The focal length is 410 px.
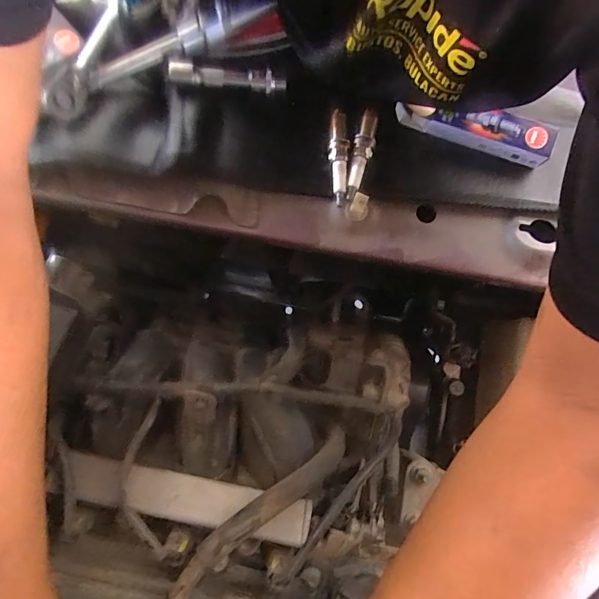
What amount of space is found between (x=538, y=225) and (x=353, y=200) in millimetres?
146

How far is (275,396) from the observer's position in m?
0.35

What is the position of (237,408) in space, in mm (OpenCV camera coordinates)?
(-56, 98, 370)

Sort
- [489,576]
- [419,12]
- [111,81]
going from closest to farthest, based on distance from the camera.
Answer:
[489,576]
[419,12]
[111,81]

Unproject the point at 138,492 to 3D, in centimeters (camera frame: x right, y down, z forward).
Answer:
(-12.4, 14.8, 31.5)

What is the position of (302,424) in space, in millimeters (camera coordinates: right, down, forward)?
(2, 110, 361)

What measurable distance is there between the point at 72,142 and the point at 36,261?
135 millimetres

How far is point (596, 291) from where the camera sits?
0.601ft

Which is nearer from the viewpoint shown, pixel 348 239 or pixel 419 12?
pixel 419 12

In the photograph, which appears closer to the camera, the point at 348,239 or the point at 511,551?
the point at 511,551

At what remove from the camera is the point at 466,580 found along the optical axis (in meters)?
0.20

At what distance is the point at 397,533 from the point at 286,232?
29.4 cm

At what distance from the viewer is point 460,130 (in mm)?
322

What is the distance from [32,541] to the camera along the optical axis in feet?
0.69

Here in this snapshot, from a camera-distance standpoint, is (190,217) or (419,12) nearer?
(419,12)

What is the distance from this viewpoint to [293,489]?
0.32m

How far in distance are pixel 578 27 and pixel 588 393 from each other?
0.18 m

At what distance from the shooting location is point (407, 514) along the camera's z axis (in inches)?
15.34

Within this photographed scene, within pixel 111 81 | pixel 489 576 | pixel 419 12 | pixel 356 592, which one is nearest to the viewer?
pixel 489 576

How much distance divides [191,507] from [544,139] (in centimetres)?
39.8

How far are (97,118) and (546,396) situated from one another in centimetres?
37.0

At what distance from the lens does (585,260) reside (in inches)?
7.45

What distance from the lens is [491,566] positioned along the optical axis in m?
0.20
